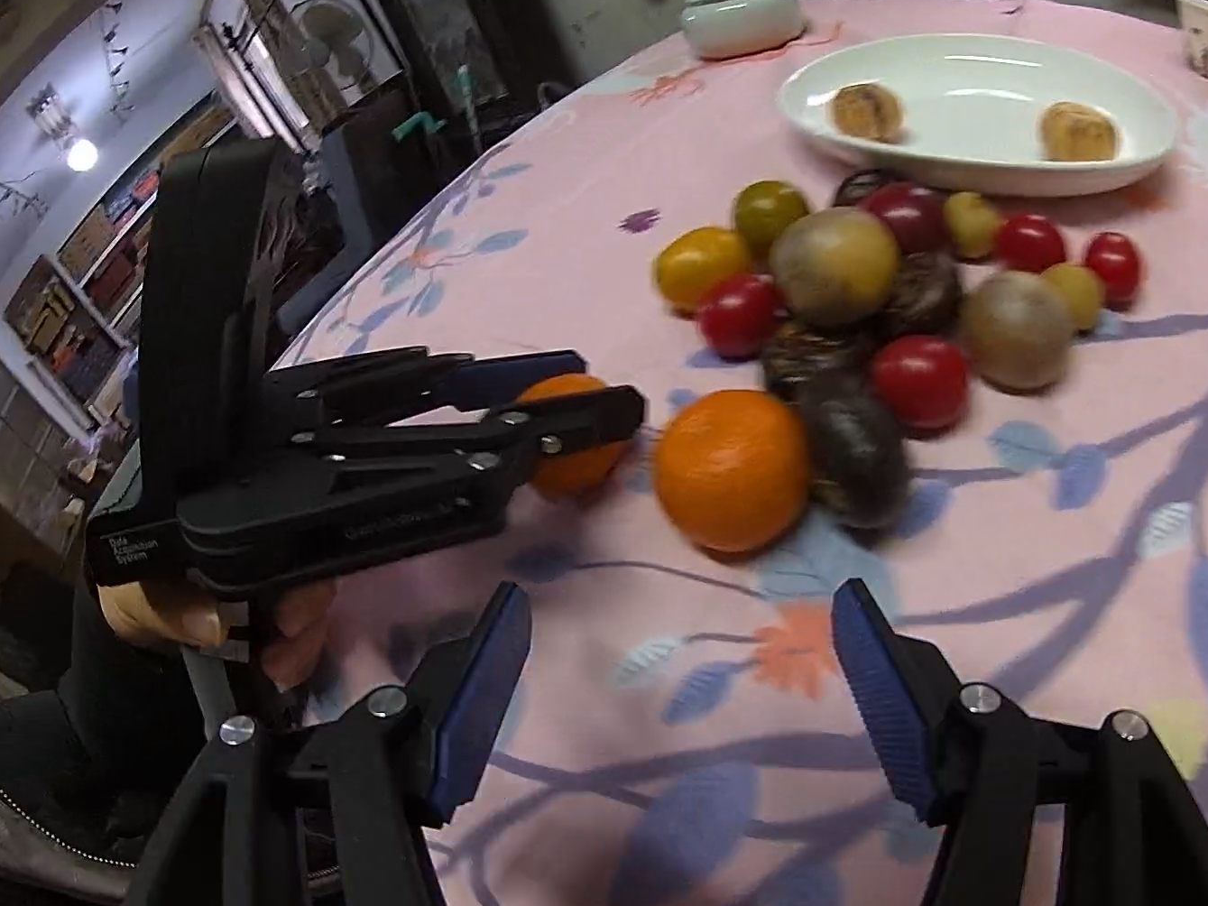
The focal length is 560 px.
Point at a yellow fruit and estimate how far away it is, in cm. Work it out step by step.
Position in the image: (704, 256)
Edge pixels: (660, 293), (740, 234)
Apparent size = √((740 - 660)² + (293 - 234)²) = 99 px
Real size ≈ 4.2 cm
Depth = focal length × real size / apparent size = 560 × 4.2 / 99 = 23.8 cm
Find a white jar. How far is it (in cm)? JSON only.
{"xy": [734, 15], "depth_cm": 45.0}
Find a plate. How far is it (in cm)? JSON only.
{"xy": [974, 97], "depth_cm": 28.5}
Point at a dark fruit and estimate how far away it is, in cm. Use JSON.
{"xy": [854, 435], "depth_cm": 13.3}
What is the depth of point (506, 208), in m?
0.392
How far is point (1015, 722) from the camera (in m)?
0.065
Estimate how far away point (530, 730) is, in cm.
14.7
